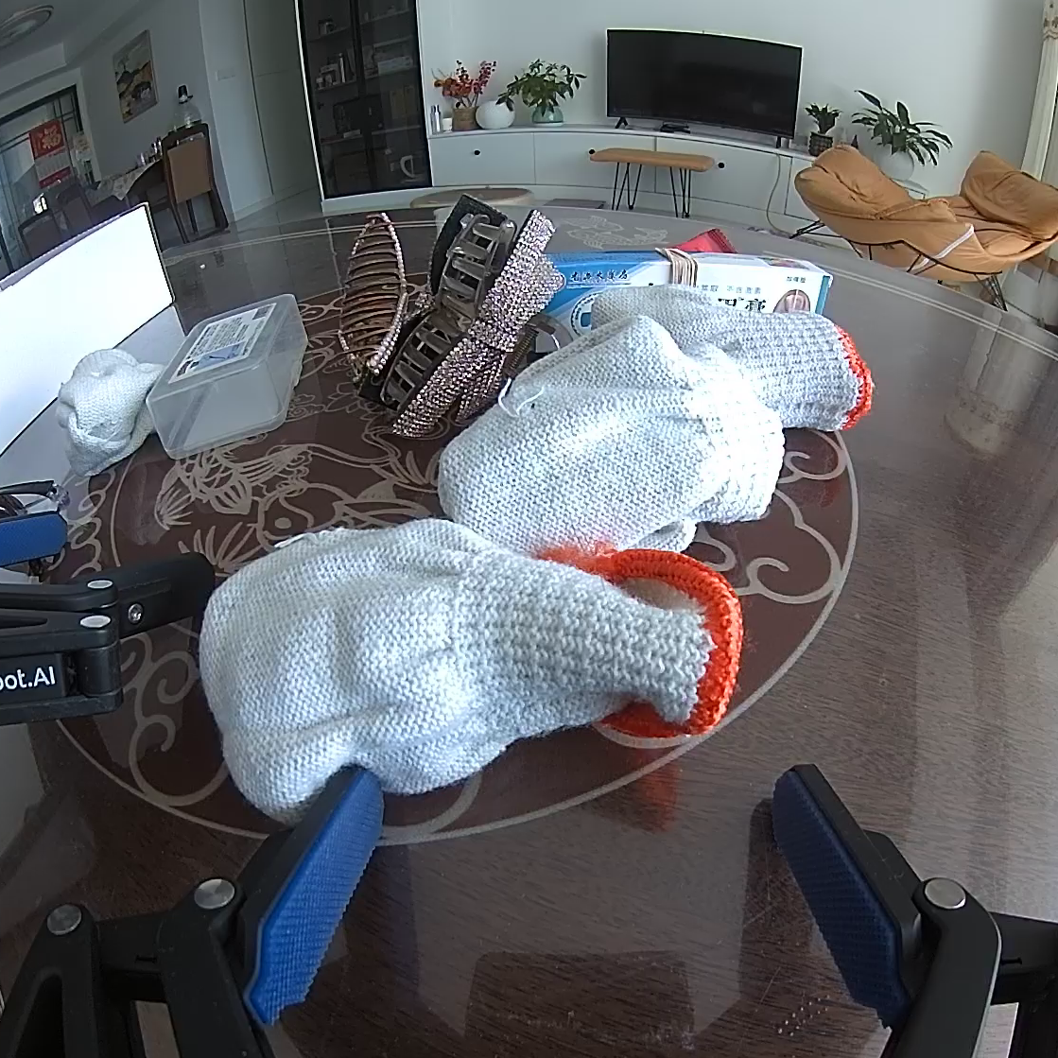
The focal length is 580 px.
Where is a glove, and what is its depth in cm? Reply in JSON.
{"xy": [406, 650], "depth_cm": 9.6}
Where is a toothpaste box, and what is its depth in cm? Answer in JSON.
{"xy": [757, 283], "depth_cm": 21.2}
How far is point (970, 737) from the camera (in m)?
0.122
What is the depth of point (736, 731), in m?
0.127
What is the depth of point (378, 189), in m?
2.477
